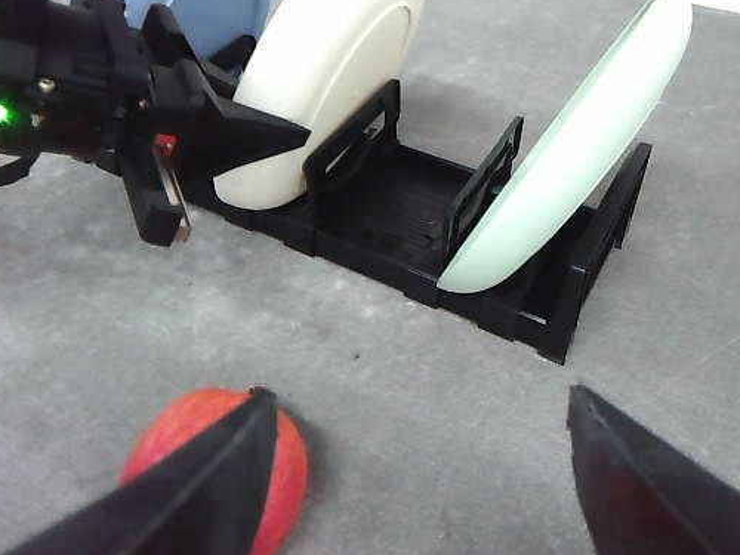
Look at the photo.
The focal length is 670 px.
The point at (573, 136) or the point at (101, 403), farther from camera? point at (101, 403)
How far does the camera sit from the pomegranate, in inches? 11.3
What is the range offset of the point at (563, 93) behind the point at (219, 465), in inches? 17.9
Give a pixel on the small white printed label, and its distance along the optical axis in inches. small white printed label not found
